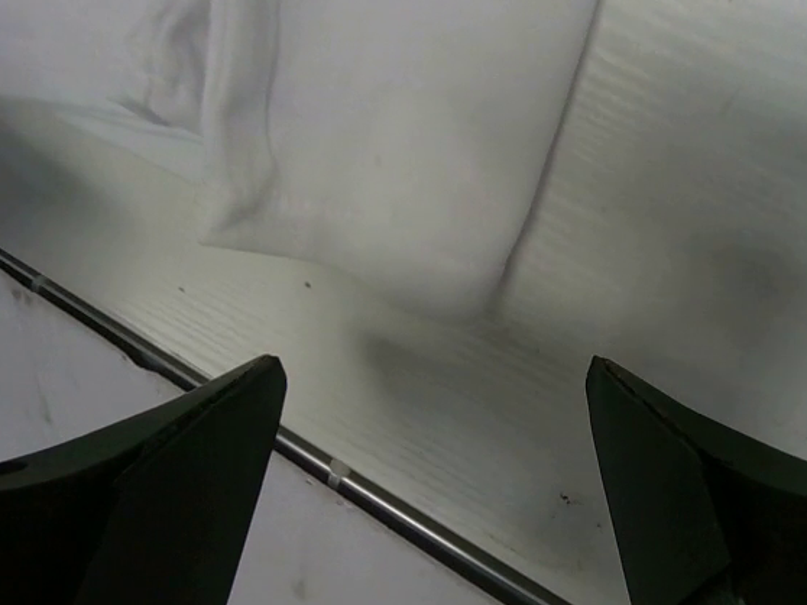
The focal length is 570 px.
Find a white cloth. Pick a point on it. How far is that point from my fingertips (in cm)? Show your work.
Where the fingertips would meet: pixel (434, 370), depth ~ 14.9 cm
White cloth: pixel (373, 96), depth ~ 14.8 cm
Ahead = object depth - fingertip depth = 14.8 - 14.9 = -0.1 cm
Right of the fingertips ~ -1.6 cm
Down from the fingertips ~ -7.2 cm
Total distance = sqrt(ahead**2 + right**2 + down**2) = sqrt((-0.1)**2 + (-1.6)**2 + (-7.2)**2) = 7.4 cm
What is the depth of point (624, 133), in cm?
12.8
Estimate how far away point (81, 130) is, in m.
0.20
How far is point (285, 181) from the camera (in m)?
0.17
